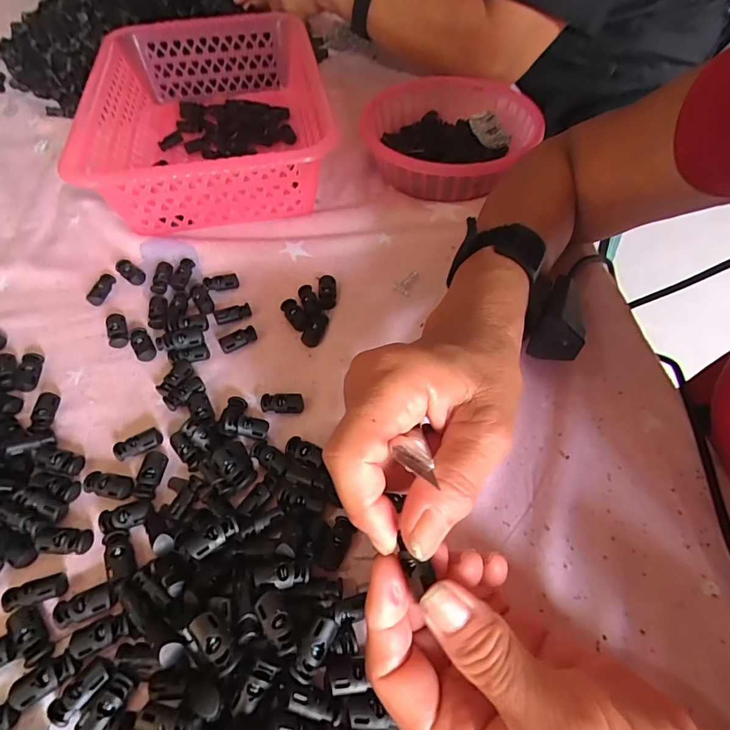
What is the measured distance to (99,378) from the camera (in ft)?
1.013

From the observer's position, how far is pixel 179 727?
0.183 metres

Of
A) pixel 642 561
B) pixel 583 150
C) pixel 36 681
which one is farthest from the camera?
pixel 583 150

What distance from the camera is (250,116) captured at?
1.587 ft

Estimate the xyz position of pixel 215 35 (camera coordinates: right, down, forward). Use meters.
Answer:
(-0.169, -0.371, 0.485)

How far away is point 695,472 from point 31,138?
69.6 centimetres

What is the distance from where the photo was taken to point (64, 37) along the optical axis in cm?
53.3

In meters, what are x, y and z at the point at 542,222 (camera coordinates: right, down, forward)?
(0.128, -0.102, 0.310)

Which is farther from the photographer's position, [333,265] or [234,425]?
[333,265]

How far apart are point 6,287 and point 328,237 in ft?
0.883

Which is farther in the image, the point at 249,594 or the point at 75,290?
the point at 75,290

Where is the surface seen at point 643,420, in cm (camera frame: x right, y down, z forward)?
(18.2, 3.6, 28.3)

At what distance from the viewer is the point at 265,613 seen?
0.204 meters

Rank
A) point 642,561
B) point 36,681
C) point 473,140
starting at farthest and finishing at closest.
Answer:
point 473,140
point 642,561
point 36,681

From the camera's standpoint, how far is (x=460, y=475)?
0.170m

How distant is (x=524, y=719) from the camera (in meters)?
0.140

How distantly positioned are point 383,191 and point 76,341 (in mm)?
299

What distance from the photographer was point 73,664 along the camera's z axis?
0.686ft

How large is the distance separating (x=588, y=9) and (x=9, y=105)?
0.664 metres

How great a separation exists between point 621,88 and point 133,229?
2.015 ft

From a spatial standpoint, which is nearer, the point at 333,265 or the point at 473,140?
the point at 333,265

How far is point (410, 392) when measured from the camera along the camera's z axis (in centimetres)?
17.3

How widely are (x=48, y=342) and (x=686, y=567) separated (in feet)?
1.449
